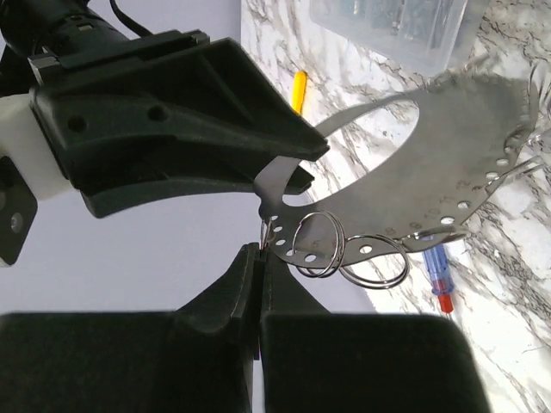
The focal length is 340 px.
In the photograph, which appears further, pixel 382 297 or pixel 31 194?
pixel 382 297

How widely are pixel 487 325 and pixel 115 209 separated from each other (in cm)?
39.7

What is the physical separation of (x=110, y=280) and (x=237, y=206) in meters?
0.269

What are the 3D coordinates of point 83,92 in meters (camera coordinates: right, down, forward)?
(-0.080, -0.048, 0.137)

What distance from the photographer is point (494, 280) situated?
0.344m

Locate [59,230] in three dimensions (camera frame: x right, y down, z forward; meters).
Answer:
(-0.410, 0.037, 0.626)

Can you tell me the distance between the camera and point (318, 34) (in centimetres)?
47.9

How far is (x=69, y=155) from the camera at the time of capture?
0.148 metres

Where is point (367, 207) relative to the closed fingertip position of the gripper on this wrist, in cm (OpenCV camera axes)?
(5.1, -2.0, 2.0)

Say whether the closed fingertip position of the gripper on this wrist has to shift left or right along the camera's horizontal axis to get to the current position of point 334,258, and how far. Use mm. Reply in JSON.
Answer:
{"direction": "right", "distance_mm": 32}

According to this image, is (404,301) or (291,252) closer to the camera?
(291,252)

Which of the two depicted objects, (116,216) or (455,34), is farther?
(116,216)

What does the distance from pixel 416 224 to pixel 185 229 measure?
1.808 ft

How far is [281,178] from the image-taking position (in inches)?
7.22

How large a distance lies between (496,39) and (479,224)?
169 millimetres

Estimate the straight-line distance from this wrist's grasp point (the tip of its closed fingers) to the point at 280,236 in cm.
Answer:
1.6

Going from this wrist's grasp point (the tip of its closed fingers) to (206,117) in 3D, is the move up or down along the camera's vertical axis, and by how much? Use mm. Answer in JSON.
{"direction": "up", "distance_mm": 61}

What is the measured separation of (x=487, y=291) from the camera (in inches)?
14.08

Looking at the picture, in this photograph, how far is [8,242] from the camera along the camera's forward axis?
15.4 cm

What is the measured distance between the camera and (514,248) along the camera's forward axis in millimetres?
311

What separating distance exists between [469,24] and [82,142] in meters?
0.298

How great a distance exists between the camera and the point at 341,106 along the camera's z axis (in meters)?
0.487

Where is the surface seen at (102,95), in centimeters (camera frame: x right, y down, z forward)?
(-7.4, -4.8, 14.0)

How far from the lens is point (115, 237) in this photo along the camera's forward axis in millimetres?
634

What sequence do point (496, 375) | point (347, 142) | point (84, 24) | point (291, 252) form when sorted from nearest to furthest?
1. point (291, 252)
2. point (84, 24)
3. point (496, 375)
4. point (347, 142)

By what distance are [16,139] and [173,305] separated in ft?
1.570

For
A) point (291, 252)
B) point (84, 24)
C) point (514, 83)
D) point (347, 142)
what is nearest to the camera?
point (291, 252)
